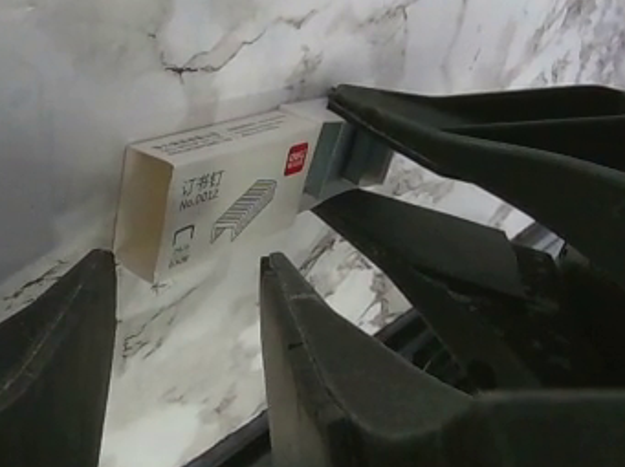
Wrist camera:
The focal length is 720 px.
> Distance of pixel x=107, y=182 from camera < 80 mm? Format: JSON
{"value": false}
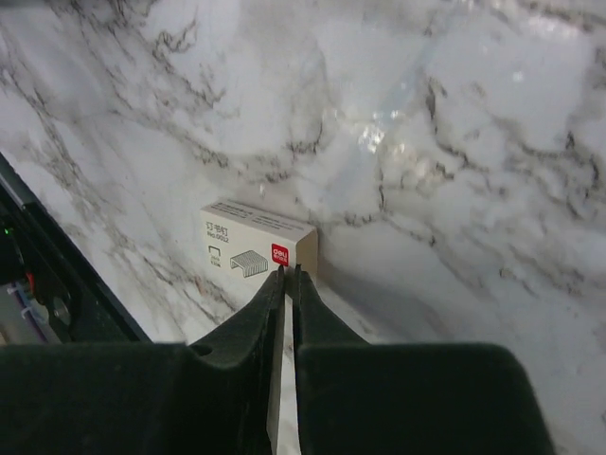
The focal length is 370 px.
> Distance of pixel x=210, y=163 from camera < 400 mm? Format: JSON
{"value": true}
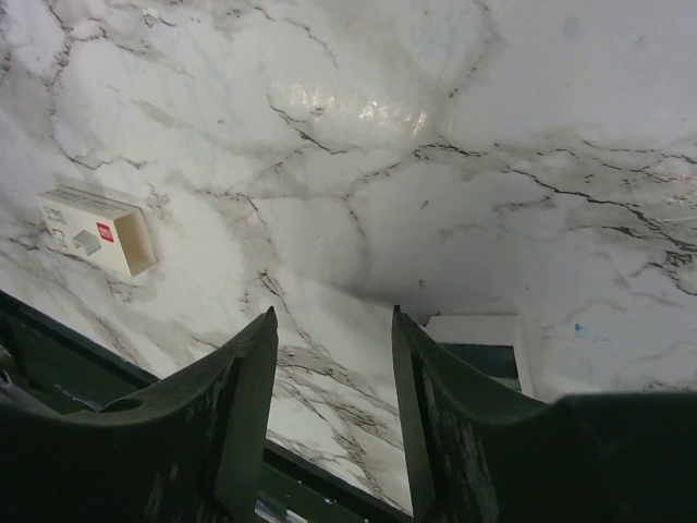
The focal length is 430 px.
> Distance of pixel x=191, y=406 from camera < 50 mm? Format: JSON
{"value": false}
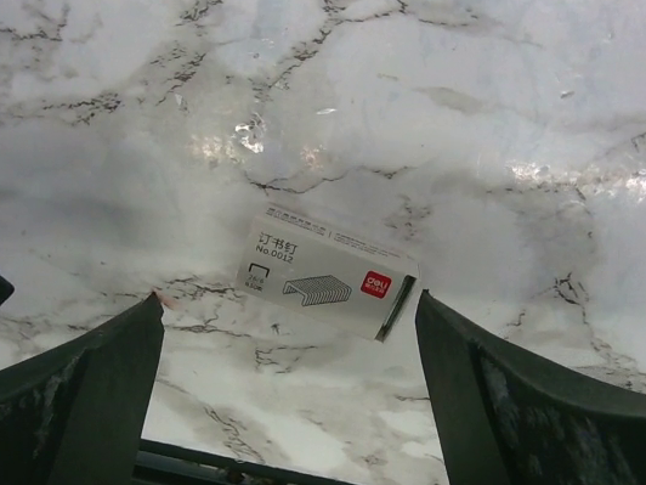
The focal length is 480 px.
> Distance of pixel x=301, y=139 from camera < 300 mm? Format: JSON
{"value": true}
